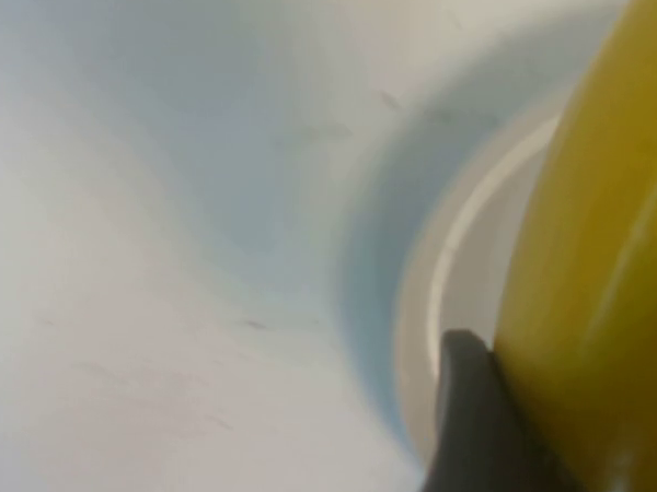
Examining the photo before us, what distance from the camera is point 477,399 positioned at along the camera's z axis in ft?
0.294

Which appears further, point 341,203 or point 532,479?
point 341,203

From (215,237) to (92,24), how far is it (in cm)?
8.4

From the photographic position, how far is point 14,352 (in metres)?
0.252

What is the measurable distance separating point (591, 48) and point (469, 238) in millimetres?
70

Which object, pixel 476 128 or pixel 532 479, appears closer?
pixel 532 479

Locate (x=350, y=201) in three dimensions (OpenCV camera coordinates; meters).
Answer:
(0.008, -0.015, 0.230)

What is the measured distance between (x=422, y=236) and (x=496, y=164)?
3.4cm

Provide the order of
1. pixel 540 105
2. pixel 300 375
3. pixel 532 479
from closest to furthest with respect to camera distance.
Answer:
1. pixel 532 479
2. pixel 540 105
3. pixel 300 375

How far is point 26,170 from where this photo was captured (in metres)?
0.243

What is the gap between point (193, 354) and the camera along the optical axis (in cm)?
24.7

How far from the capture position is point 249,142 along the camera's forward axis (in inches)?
9.11

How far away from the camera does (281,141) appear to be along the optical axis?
0.230m

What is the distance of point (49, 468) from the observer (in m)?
0.262

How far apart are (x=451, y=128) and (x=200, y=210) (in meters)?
0.092

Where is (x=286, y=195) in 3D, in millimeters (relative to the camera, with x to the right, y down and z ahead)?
(-15, -18, 233)

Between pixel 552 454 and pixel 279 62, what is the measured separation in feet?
0.582

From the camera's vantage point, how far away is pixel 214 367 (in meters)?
0.247

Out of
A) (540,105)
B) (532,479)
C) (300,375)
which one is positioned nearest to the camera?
(532,479)

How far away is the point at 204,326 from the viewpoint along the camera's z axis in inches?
9.61

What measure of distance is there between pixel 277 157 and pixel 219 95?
0.095 ft

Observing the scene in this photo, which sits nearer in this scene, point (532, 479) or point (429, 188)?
point (532, 479)

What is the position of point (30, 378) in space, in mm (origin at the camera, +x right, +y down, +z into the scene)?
(-113, 51, 255)
